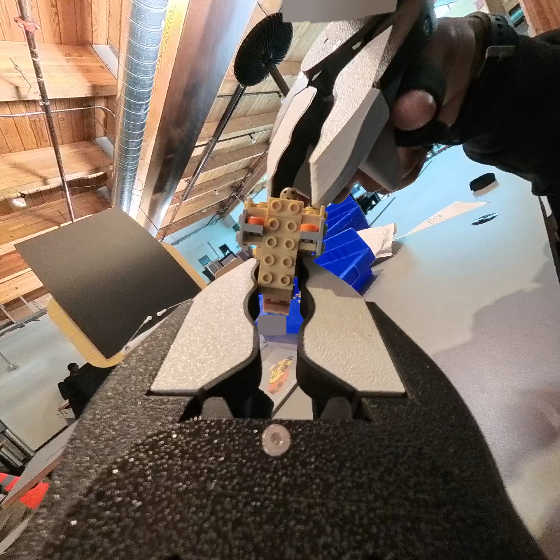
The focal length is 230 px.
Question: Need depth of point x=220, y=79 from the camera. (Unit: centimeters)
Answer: That's 208.4 centimeters.

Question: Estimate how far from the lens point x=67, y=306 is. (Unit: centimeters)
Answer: 58.5 centimeters from the camera.

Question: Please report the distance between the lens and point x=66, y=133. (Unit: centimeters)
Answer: I'd estimate 291.7 centimeters.

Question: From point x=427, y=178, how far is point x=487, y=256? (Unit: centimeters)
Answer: Estimated: 140.3 centimeters.

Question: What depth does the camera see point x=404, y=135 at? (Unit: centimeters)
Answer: It's 13.9 centimeters away.

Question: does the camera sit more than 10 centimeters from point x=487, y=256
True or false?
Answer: true

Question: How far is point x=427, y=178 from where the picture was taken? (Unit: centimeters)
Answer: It's roughly 141.8 centimeters from the lens.

